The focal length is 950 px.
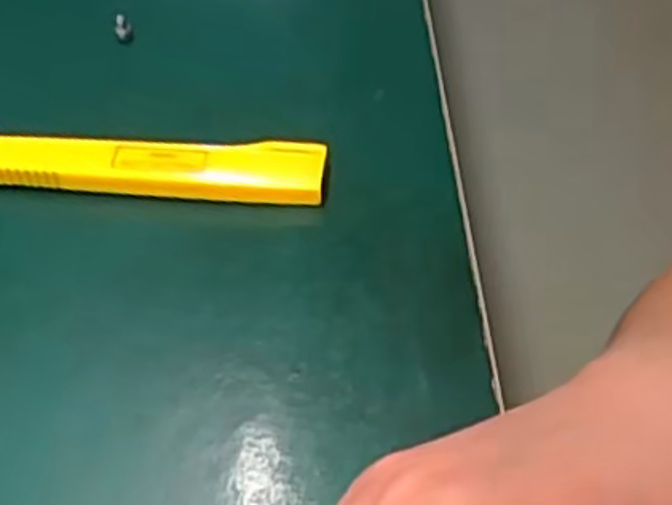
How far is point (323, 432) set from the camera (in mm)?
263

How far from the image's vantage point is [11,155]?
32.0 centimetres

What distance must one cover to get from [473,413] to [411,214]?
0.239 feet

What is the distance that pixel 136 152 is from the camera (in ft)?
1.04

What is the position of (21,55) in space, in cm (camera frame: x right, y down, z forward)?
(-22.0, -13.9, 68.3)

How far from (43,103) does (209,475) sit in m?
0.53

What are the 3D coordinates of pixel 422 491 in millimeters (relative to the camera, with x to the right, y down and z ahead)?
(17, 46, 183)

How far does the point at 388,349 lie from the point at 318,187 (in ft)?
0.21

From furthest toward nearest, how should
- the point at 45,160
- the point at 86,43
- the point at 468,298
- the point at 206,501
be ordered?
the point at 86,43 > the point at 45,160 > the point at 468,298 > the point at 206,501

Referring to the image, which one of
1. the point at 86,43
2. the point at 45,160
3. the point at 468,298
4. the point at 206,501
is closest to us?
the point at 206,501

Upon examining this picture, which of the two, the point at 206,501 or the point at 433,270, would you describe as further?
the point at 433,270

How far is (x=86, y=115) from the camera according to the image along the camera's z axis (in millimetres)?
732

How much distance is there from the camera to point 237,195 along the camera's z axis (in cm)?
31.2

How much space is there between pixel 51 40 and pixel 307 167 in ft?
1.39

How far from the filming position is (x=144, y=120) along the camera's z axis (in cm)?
74.3

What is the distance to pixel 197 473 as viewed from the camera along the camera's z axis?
0.26m

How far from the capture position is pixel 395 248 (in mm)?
300

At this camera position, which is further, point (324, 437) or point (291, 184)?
point (291, 184)

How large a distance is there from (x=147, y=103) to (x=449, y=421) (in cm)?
52.2

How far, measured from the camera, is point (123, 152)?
319 millimetres

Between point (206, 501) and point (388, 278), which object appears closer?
point (206, 501)

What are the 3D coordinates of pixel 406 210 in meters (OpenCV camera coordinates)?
(0.023, -0.014, 0.311)

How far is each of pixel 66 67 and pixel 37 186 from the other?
0.41 metres
